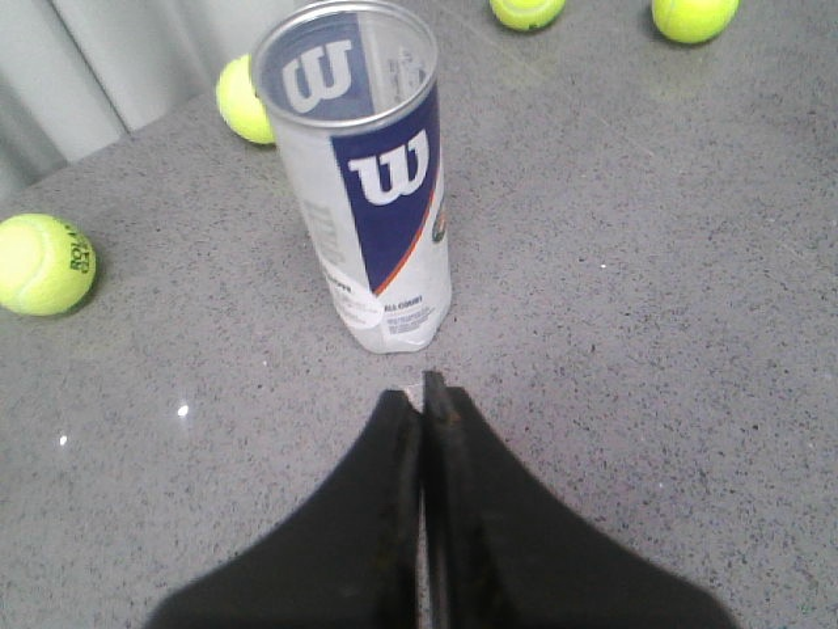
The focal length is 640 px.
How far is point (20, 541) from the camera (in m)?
0.37
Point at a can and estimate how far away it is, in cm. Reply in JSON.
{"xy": [345, 71], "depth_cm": 27.7}
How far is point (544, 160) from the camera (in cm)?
48.8
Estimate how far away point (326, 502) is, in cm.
7.9
